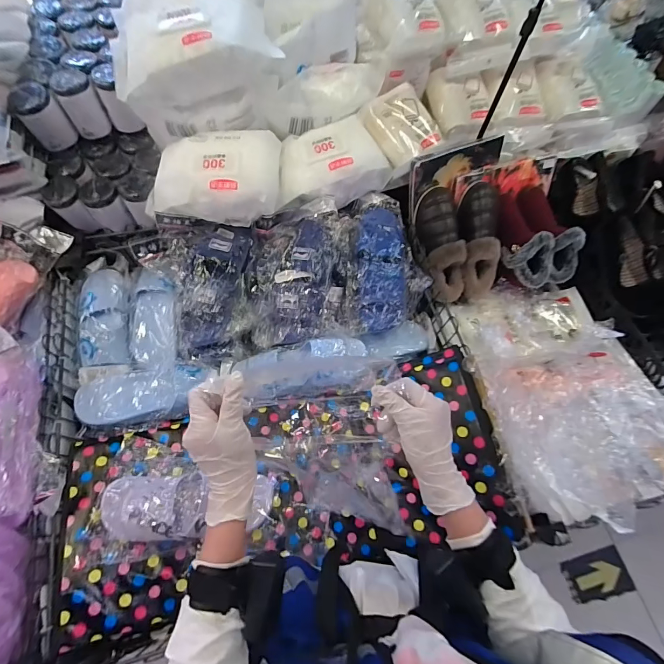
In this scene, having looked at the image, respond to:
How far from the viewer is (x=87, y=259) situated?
2.891 feet

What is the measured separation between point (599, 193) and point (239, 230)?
0.979 meters

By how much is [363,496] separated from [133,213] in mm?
826

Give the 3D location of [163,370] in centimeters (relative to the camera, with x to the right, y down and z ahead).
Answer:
(-35.9, 8.2, 79.5)

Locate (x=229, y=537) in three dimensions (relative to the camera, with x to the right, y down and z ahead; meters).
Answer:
(-0.104, 0.208, 0.378)

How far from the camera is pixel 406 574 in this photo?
507mm

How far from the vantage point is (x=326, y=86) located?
0.892 metres

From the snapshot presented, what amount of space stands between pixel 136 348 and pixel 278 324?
0.312 m

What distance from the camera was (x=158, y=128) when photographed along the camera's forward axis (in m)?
0.856

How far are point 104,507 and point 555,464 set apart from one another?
0.806 meters

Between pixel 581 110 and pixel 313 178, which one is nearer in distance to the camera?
pixel 313 178

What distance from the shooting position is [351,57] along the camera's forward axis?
3.007 ft

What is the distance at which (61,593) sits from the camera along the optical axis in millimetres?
598

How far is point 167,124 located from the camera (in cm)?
84.7

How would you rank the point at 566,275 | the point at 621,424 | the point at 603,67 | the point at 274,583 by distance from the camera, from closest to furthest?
the point at 274,583, the point at 621,424, the point at 566,275, the point at 603,67

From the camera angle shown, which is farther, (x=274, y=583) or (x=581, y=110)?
(x=581, y=110)

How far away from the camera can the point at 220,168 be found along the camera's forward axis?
0.804 m

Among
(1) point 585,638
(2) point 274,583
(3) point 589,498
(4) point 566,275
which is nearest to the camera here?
(1) point 585,638

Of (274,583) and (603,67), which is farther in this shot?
(603,67)

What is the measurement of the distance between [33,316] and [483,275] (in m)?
1.087

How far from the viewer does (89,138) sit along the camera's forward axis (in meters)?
0.879

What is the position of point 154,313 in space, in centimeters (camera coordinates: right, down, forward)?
(-40.5, -4.2, 85.0)

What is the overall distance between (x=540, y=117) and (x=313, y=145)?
2.063 ft
